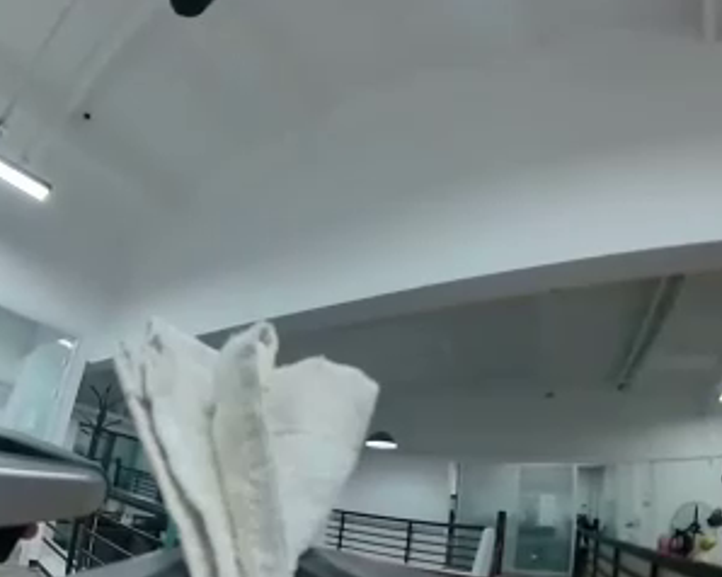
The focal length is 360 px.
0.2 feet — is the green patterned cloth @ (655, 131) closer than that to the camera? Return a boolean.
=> I don't see any green patterned cloth in this image.
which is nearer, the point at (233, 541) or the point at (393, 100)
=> the point at (233, 541)
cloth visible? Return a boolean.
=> true
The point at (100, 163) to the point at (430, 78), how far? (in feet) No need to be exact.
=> 9 feet
